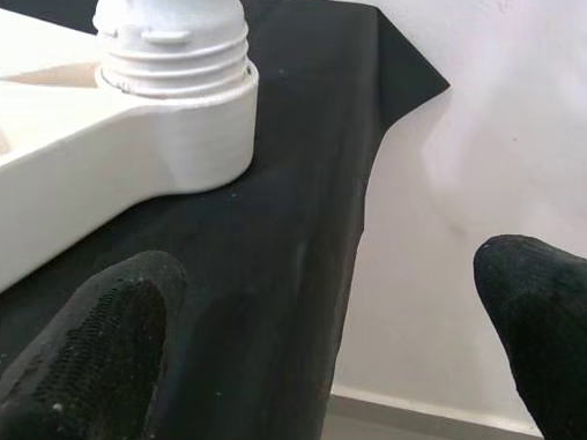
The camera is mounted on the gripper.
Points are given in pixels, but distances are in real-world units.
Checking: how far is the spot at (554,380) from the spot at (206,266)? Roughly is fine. About 15 centimetres apart.
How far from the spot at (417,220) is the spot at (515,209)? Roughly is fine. Approximately 12 centimetres.
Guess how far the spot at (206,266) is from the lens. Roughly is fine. Depth: 20 centimetres.
